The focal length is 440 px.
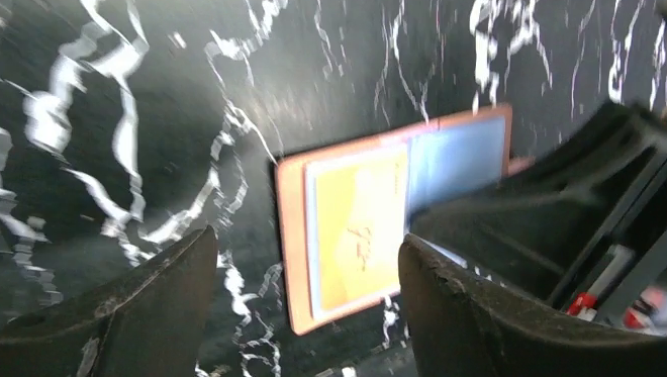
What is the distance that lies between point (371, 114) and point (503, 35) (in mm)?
97

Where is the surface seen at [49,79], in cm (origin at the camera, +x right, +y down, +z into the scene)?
(-10.3, -3.9, 15.0)

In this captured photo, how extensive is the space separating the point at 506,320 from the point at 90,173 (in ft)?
0.524

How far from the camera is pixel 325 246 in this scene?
0.756 feet

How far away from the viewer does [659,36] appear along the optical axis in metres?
0.334

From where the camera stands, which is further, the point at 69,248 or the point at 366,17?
the point at 366,17

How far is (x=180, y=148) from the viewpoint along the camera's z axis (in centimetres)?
18.3

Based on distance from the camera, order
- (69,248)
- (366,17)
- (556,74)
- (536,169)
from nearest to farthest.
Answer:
(69,248) → (366,17) → (536,169) → (556,74)

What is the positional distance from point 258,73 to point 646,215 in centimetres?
18.0

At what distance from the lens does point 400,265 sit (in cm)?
14.3

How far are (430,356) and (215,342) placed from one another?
0.151 meters

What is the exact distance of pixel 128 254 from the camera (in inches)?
7.39

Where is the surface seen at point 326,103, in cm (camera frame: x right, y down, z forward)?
(-0.3, -4.1, 21.2)

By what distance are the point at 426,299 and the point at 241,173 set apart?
11.6 centimetres

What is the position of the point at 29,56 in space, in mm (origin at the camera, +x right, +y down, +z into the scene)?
(-106, -46, 145)

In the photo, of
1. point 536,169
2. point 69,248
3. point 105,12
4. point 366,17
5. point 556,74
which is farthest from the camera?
point 556,74

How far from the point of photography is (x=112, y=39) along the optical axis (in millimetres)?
156

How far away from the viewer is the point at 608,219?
19.9cm

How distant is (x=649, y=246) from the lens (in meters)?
0.194

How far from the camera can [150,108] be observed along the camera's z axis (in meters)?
0.172

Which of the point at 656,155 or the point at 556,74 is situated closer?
the point at 656,155

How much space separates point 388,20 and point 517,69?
103 millimetres

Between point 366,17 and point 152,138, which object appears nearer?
point 152,138
